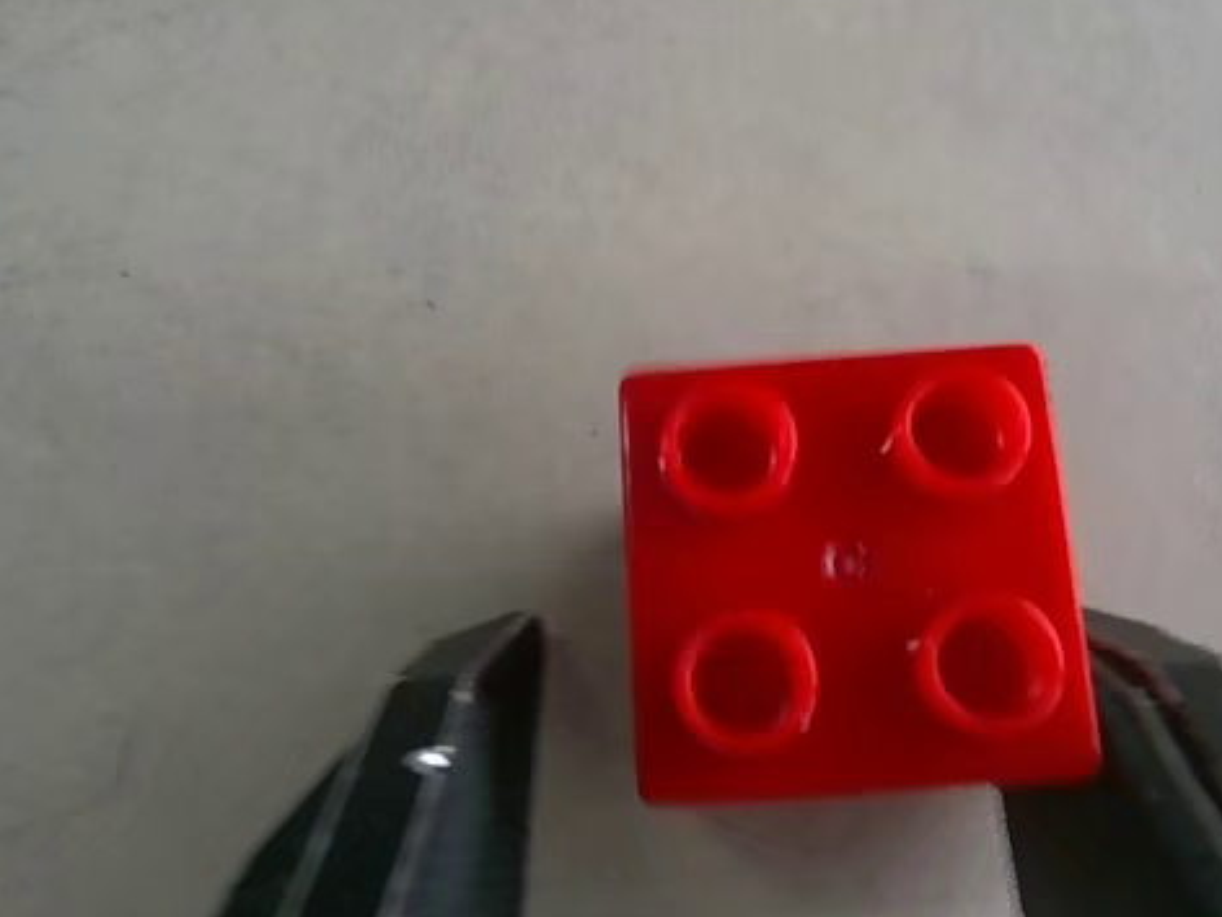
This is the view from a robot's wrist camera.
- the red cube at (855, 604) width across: 3.2 cm
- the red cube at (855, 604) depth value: 7.3 cm
